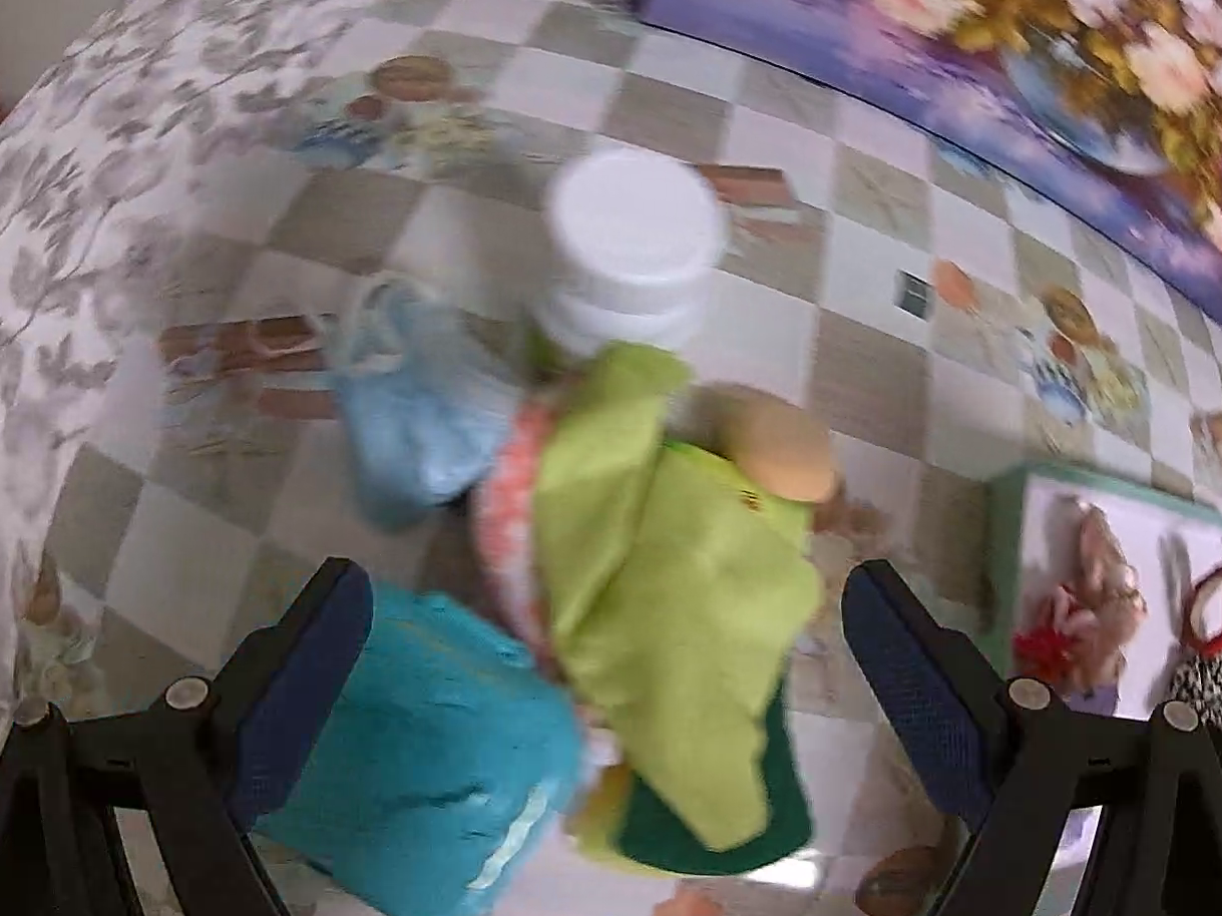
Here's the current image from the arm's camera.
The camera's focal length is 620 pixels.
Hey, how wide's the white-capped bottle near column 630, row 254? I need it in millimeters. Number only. 46
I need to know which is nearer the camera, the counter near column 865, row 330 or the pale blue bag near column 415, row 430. pale blue bag
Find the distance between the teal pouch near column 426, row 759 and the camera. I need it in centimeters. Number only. 12.1
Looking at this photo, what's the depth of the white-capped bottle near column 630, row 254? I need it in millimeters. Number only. 160
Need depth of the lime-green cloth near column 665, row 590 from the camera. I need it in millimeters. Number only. 180
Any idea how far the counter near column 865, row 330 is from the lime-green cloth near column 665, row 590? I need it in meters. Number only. 0.174
